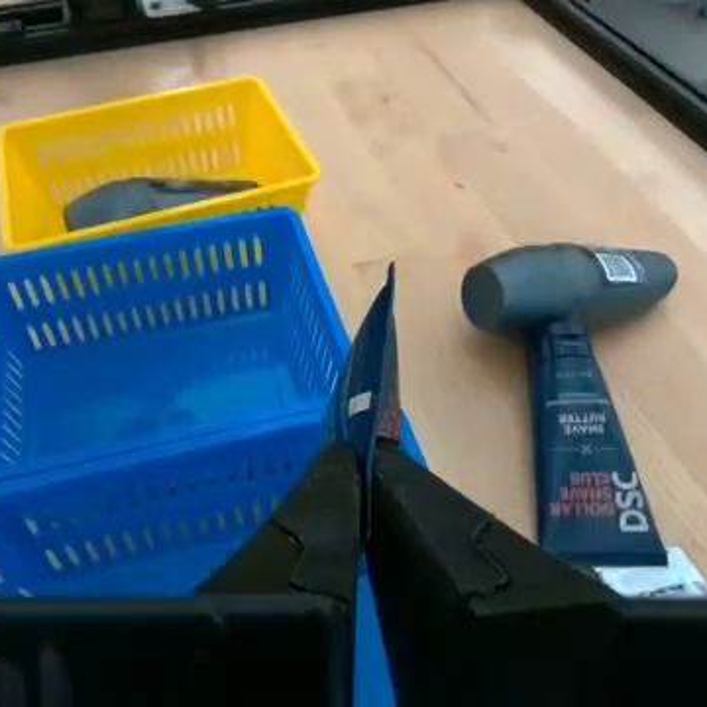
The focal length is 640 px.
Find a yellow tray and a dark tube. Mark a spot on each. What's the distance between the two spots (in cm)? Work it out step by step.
Yellow tray: pixel (207, 130), depth ≈ 38.1 cm
Dark tube: pixel (596, 521), depth ≈ 23.9 cm
Difference in the image plane ≈ 25.9 cm
Depth difference = 38.1 - 23.9 = 14.2 cm
Straight-line distance = √(difference in the image plane² + depth difference²) = √(25.9² + 14.2²) = 29.5 cm
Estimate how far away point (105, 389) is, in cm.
29.6
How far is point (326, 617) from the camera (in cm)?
3.4
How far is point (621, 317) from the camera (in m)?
0.305
